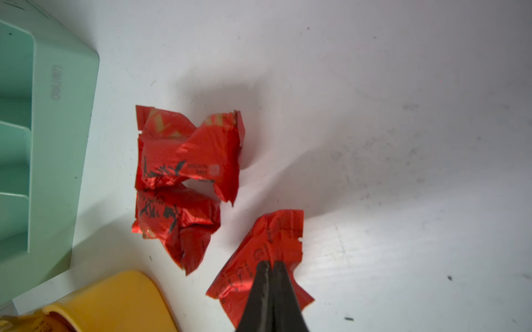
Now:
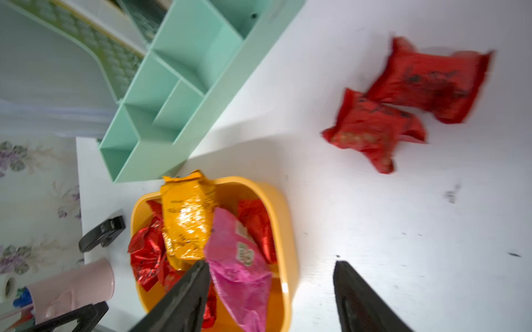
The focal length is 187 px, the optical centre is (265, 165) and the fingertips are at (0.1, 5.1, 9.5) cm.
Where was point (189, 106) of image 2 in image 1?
[20, 209]
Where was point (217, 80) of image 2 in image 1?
[30, 179]
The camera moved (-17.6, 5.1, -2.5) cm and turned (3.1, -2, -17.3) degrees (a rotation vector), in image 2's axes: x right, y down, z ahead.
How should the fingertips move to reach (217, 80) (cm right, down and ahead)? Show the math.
In image 1: (30, 179)
Lens distortion: small
With the camera's turn undone = (30, 179) rotated by (-3.1, 2, 17.3) degrees = (52, 122)
Disparity in x = 52 - 217 = -165 px
Pixels from centre = 52 - 265 = -213 px
Depth = (focal length * move right - pixels from centre * move ahead) / disparity = (187 * (-17.6) - (-213) * (-2.5)) / (-165) = (-3291.2 - 532.5) / (-165) = -3823.7 / (-165) = 23.2 cm
Right of the camera: about -6.0 cm
Down from the camera: about -9.9 cm
From the fingertips = (right, down, depth) - fingertips = (-6.0, -9.9, 23.2) - (0.1, 5.1, 9.5) = (-6.1, -15.0, 13.7) cm
Is that point where the fingertips would close? no
